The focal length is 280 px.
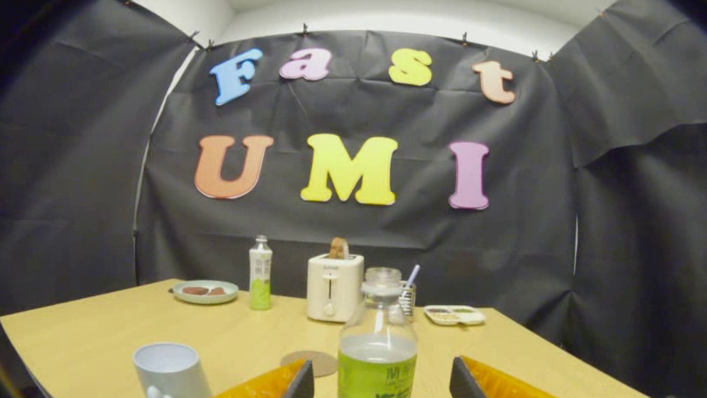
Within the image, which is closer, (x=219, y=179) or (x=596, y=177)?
(x=596, y=177)

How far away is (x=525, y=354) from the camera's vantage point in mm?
368

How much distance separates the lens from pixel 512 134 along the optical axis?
3.169 feet

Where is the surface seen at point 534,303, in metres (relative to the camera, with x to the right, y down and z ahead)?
(0.653, 0.410, 0.795)

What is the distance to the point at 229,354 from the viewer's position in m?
0.357

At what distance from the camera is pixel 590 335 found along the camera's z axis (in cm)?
57.6

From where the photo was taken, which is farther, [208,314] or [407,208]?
[407,208]

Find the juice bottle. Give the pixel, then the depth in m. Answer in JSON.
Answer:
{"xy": [378, 376], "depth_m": 0.145}

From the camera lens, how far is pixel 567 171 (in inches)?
33.93

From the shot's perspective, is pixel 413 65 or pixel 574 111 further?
pixel 413 65

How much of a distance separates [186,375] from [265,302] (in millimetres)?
518

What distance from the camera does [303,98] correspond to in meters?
1.089

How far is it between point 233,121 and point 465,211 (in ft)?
3.347

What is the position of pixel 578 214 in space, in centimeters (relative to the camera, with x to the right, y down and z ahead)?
(83.1, 2.2, 80.7)

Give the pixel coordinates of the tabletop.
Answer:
(80, 346)

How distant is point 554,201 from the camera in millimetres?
861

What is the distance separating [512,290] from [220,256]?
1.077m

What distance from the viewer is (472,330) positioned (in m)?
0.537

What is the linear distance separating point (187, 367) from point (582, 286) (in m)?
1.114
